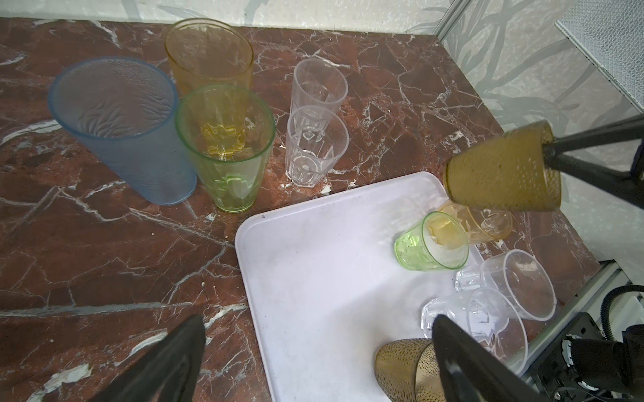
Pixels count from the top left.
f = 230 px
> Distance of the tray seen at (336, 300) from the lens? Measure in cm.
Somewhere near 30.4 centimetres.
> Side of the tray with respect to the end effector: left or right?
Right, judging by the image.
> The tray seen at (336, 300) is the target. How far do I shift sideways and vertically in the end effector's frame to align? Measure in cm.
The gripper should go 2.2 centimetres right and 16.3 centimetres down.
